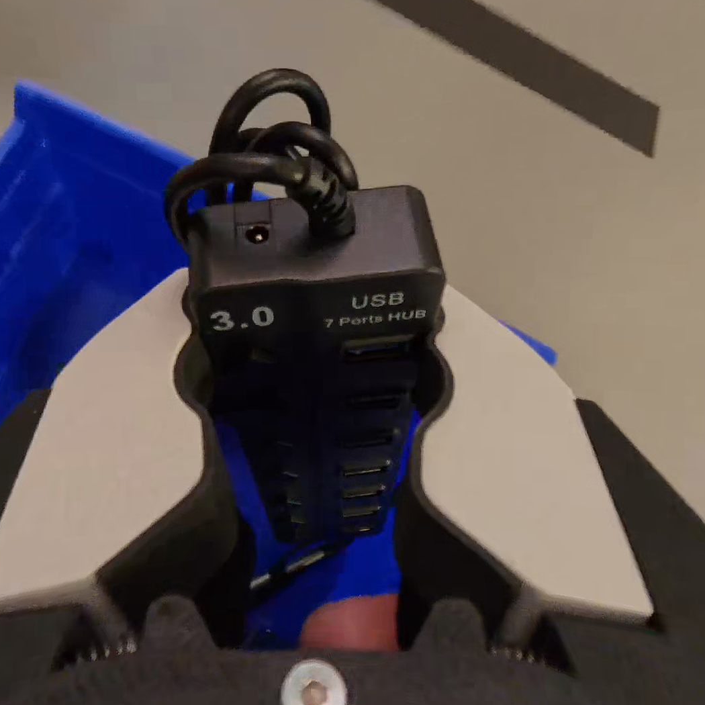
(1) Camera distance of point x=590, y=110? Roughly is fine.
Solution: 39 cm
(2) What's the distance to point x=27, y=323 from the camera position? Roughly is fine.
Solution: 23 cm
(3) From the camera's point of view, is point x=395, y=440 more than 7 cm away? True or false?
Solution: true
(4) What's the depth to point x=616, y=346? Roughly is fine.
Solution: 36 cm
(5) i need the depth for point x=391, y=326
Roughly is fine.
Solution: 10 cm
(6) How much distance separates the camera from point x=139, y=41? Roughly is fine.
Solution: 28 cm
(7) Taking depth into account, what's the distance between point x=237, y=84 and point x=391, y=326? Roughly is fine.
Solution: 26 cm
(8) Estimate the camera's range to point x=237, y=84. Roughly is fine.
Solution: 30 cm
